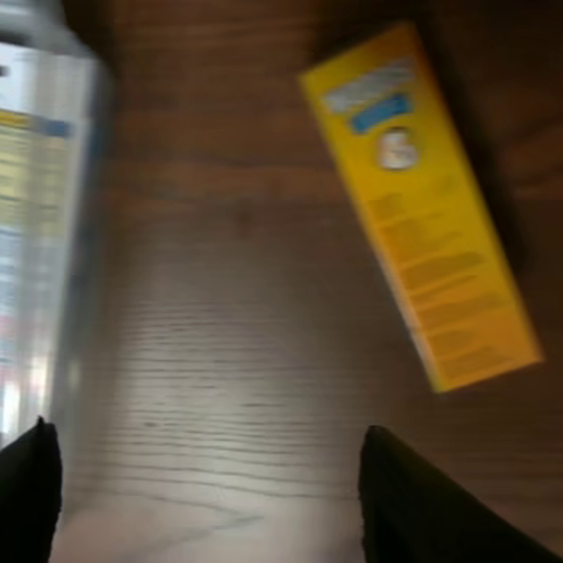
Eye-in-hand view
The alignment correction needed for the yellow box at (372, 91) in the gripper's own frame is 2.3 inches to the right and 2.2 inches up.
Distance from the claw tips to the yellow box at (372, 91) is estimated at 5.9 inches.
